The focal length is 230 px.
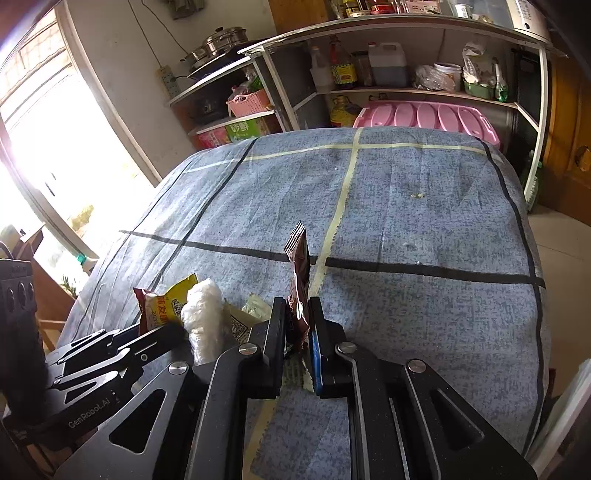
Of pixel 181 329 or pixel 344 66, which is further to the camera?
pixel 344 66

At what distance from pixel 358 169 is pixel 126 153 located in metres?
1.376

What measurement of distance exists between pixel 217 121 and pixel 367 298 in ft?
4.223

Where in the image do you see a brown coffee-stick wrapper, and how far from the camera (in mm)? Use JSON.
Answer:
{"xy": [299, 273], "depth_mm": 122}

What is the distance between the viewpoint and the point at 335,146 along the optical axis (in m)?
0.250

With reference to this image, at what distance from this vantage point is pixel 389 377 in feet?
0.217

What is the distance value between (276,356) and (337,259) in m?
0.093

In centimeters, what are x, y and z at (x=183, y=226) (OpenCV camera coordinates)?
(-13.9, -2.7, 26.1)

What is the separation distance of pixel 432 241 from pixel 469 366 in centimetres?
8.7

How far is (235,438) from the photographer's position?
0.136 feet

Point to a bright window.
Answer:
(48,148)

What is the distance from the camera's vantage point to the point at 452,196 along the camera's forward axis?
152mm

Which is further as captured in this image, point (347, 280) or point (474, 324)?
point (347, 280)

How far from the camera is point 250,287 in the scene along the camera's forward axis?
166 millimetres

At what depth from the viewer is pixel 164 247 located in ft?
0.813

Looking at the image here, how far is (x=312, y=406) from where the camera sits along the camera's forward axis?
0.100m

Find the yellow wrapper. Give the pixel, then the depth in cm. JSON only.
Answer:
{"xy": [166, 302], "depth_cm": 14.8}

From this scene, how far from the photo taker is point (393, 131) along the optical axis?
0.234 meters

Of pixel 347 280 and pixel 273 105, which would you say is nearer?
pixel 347 280

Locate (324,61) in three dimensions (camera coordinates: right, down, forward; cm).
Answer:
(14.0, -85.4, 77.4)
